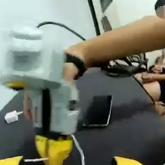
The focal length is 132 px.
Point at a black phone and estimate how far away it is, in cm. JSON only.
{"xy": [98, 110], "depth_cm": 41.3}
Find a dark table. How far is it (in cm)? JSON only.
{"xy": [137, 137], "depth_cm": 27.2}
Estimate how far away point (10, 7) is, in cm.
75.2
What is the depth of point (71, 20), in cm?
200.5
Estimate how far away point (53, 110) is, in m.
0.175
